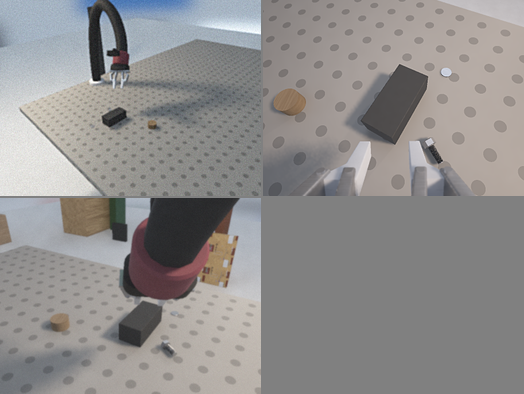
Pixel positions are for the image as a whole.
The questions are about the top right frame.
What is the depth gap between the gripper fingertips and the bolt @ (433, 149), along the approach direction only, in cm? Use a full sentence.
Moving straight along its axis, the tool tip reaches the level of the bolt @ (433, 149) after 9.1 centimetres.
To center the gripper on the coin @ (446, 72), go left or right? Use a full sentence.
The side of the gripper that the coin @ (446, 72) is on is the right.
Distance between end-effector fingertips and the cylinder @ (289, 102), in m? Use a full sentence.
The gap from the gripper tips to the cylinder @ (289, 102) is around 0.213 metres.
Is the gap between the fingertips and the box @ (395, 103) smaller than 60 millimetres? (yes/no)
no
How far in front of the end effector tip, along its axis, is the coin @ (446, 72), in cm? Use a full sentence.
In the gripper's forward direction, the gap from the tips to the coin @ (446, 72) measures 17.8 centimetres.
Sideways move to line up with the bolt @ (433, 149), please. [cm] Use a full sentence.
The horizontal offset in the image from the tool tip to the bolt @ (433, 149) is 5.0 centimetres to the right.
